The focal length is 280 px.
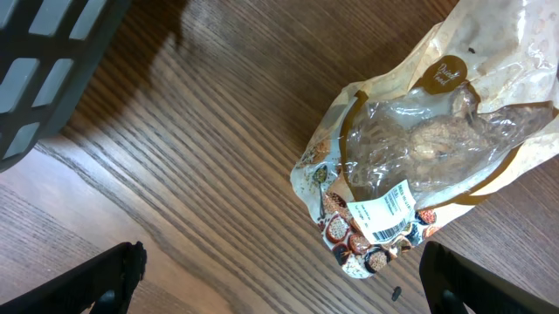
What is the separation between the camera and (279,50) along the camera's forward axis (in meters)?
0.177

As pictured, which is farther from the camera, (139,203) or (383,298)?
(383,298)

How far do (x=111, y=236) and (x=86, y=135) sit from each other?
76 mm

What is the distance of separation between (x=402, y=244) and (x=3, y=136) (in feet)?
0.781

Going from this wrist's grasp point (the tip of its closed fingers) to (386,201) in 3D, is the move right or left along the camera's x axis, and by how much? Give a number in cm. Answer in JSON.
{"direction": "right", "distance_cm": 6.5}

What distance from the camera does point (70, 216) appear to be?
0.204 metres

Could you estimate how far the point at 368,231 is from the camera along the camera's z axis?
190 mm

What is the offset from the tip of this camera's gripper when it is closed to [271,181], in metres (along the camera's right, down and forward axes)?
(-0.006, -0.017, 0.104)

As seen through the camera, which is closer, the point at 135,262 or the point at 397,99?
the point at 135,262

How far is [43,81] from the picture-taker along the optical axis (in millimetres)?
121

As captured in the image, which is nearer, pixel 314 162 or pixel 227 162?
pixel 314 162

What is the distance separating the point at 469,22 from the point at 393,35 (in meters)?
0.040

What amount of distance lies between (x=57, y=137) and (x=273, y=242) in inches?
6.53

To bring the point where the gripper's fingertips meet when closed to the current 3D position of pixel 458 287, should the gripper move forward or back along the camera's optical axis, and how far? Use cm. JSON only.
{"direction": "back", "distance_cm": 2.0}

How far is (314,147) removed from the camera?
0.159 metres

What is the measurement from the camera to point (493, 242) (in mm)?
215

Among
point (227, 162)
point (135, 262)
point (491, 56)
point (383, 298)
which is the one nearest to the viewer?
point (135, 262)

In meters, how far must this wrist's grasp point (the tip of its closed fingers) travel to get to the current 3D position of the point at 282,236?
0.118

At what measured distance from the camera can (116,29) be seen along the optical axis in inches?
6.67

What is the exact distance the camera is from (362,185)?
16.6 centimetres

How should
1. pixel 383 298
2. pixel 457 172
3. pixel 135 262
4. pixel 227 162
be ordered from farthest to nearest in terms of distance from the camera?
pixel 383 298 → pixel 227 162 → pixel 457 172 → pixel 135 262

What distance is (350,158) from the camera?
6.31 inches

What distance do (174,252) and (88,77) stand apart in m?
0.133

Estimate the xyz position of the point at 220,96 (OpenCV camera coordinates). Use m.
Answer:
(-0.039, -0.040, 0.184)

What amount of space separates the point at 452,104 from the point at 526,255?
15.4cm

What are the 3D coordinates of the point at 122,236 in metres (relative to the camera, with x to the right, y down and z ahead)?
(-0.117, 0.059, 0.209)

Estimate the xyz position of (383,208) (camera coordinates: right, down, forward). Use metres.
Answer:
(0.063, 0.031, 0.173)
